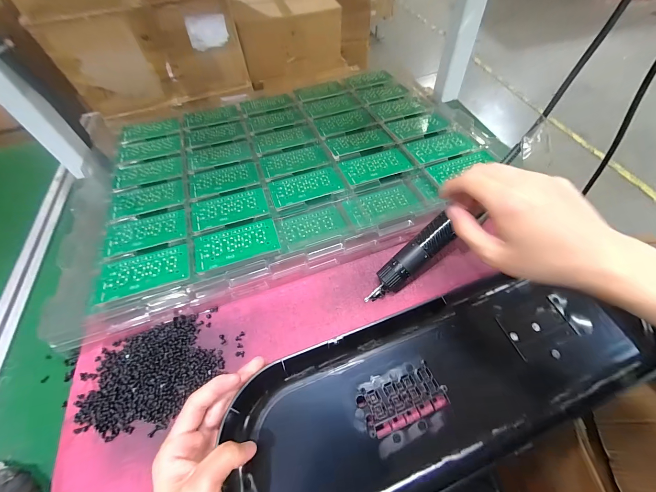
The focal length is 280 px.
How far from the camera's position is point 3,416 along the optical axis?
0.313 m

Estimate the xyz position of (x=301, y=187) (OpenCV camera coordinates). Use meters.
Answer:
(-0.041, -0.088, 0.430)

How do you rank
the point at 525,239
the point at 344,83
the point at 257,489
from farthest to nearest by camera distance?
the point at 344,83 > the point at 257,489 > the point at 525,239

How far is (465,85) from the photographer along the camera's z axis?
2.256m

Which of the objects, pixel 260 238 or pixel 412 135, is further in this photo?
pixel 412 135

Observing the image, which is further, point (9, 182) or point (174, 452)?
point (9, 182)

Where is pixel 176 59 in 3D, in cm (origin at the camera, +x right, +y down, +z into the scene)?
(-46.3, -57.2, 86.3)

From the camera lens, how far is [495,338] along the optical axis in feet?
1.170

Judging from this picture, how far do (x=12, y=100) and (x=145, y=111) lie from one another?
1.893 feet

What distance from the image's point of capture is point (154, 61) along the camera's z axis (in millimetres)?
847

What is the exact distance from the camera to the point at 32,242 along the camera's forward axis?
460 mm

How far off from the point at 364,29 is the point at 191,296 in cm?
220.4

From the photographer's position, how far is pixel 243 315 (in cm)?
35.9

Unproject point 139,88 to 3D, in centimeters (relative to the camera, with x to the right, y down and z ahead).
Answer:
(-58.9, -49.1, 88.0)

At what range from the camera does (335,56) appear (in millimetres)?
1512

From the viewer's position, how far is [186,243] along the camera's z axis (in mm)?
378

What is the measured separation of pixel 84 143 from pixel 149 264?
1.118 feet

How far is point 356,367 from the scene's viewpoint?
0.294 metres

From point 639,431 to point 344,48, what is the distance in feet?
7.440

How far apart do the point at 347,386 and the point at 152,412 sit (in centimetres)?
20.8

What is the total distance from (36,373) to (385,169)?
0.527 meters

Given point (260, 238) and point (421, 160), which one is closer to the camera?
point (260, 238)

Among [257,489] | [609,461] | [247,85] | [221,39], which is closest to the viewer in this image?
[257,489]
